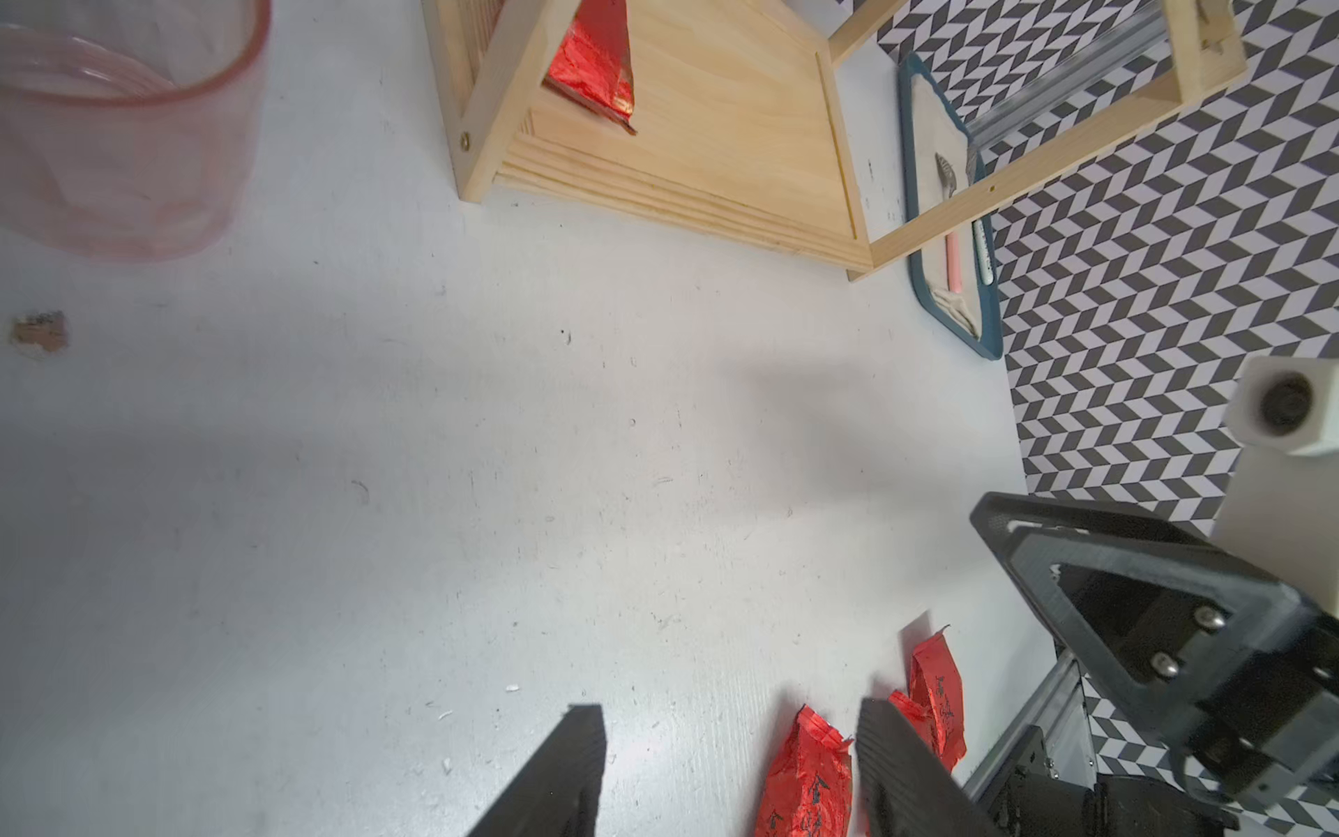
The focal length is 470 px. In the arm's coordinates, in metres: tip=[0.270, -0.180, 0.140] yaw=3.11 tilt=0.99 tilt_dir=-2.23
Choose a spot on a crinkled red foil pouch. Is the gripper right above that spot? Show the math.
Crinkled red foil pouch: at (593, 62)
Spot straight below the gripper: (499, 652)
Error right in the picture ≈ -0.005 m (measured in the arm's xy plane; from this camera angle, the point appears right of the landing spot)
Error up in the picture ≈ 0.227 m
Picture right, in the arm's axes = (cos(yaw), sin(yaw)) = (cos(3.11), sin(3.11)) = (-1.000, 0.032)
Picture up, in the arm's axes = (-sin(yaw), cos(yaw)) = (-0.032, -1.000)
Move = error right * picture right + error up * picture up = -0.005 * (-1.000, 0.032) + 0.227 * (-0.032, -1.000) = (-0.002, -0.227) m
Target = tip + move = (0.270, -0.180) + (-0.002, -0.227) = (0.268, -0.407) m
Distance to move = sqrt((-0.002)^2 + (-0.227)^2) = 0.227 m
Lined up (within 0.02 m)? 0.227 >= 0.02, so no
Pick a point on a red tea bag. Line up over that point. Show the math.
Red tea bag: at (932, 707)
Spot straight below the gripper: (499, 652)
Error right in the picture ≈ 0.319 m
Error up in the picture ≈ -0.059 m
Picture right, in the arm's axes = (cos(yaw), sin(yaw)) = (cos(3.11), sin(3.11)) = (-1.000, 0.032)
Picture up, in the arm's axes = (-sin(yaw), cos(yaw)) = (-0.032, -1.000)
Move = error right * picture right + error up * picture up = 0.319 * (-1.000, 0.032) + (-0.059) * (-0.032, -1.000) = (-0.317, 0.069) m
Target = tip + move = (0.270, -0.180) + (-0.317, 0.069) = (-0.047, -0.111) m
Distance to move = sqrt((-0.317)^2 + 0.069^2) = 0.324 m
Lined up to begin with (within 0.02 m)? 0.324 >= 0.02, so no
